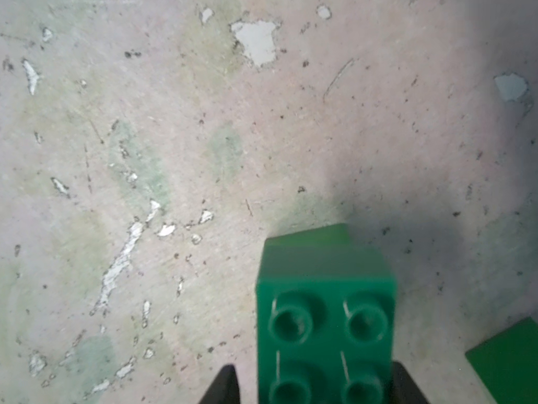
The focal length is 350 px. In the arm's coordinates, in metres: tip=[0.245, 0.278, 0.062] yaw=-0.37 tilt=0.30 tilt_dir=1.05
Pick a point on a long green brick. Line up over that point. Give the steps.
Long green brick: pixel (325, 331)
Where the gripper would land: (304, 377)
Gap right in the image ≈ 0.004 m
Gap up in the image ≈ 0.021 m
Image right, in the arm's axes = (cos(yaw), sin(yaw)) = (cos(-0.37), sin(-0.37)) = (0.932, -0.362)
Image up, in the arm's axes = (-sin(yaw), cos(yaw)) = (0.362, 0.932)
Move = gap right × image right + gap up × image up = 0.004 × (0.932, -0.362) + 0.021 × (0.362, 0.932) = (0.011, 0.018) m
New position = tip + move = (0.245, 0.278) + (0.011, 0.018) = (0.256, 0.296) m
Length of the move = √(0.011² + 0.018²) = 0.021 m
Lined up before moving (within 0.02 m)? 0.021 ≥ 0.02, so no
